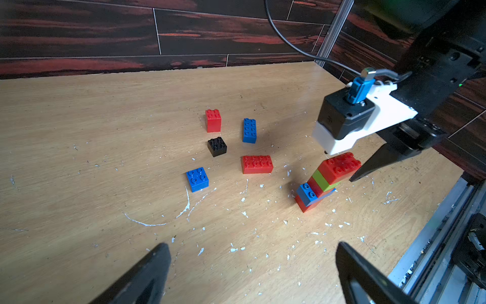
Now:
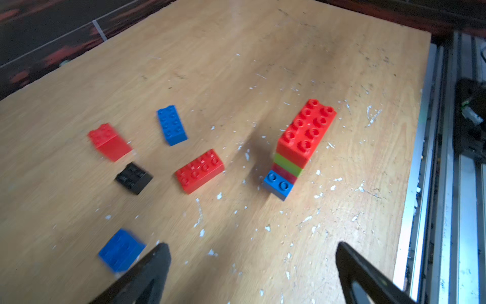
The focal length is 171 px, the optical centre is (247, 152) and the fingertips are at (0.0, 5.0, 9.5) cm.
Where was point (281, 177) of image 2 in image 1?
[311, 189]
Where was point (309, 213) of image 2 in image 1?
[317, 231]
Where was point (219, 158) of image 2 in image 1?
[272, 163]
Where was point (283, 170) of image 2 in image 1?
[314, 184]
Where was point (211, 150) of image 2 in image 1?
[269, 156]
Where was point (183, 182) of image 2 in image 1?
[246, 163]
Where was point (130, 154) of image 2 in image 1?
[218, 133]
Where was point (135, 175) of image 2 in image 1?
[220, 145]
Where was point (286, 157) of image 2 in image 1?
[321, 173]
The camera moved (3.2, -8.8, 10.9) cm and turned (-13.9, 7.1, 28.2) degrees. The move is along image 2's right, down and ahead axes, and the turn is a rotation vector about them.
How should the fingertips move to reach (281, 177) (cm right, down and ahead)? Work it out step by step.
Same point in image 1: (311, 189)
Lens distortion: small
Without the rotation = (311, 189) rotated by (13.9, -7.1, -28.2) degrees = (288, 120)
Shift in y = 120 − 177 = -57 px
Pixels from centre = 120 − 152 = -32 px
Depth = (focal length × move down − pixels from centre × move ahead) ÷ shift = (171 × (-8.8) − (-32) × 10.9) ÷ (-57) = (-1504.8 − (-348.8)) ÷ (-57) = -1156 ÷ (-57) = 20.3 cm
Right of the camera ≈ 3.9 cm
Down from the camera ≈ 2.7 cm
Offset = (right, down, depth) − fingertips = (3.9, 2.7, 20.3) − (0.0, 5.0, 9.5) = (3.9, -2.3, 10.8) cm
Between the fingers? no
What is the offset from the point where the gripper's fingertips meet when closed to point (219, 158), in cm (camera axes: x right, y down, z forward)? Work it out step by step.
Same point in image 1: (272, 163)
Lens distortion: small
Without the rotation = (272, 163) rotated by (13.9, -7.1, -28.2) degrees = (244, 115)
Shift in y = 115 − 158 = -43 px
Pixels from centre = 115 − 152 = -37 px
Depth = (focal length × move down − pixels from centre × move ahead) ÷ shift = (171 × (-8.8) − (-37) × 10.9) ÷ (-43) = (-1504.8 − (-403.3)) ÷ (-43) = -1101.5 ÷ (-43) = 25.6 cm
Right of the camera ≈ -4.3 cm
Down from the camera ≈ 0.7 cm
Offset = (right, down, depth) − fingertips = (-4.3, 0.7, 25.6) − (0.0, 5.0, 9.5) = (-4.3, -4.3, 16.1) cm
Between the fingers? no
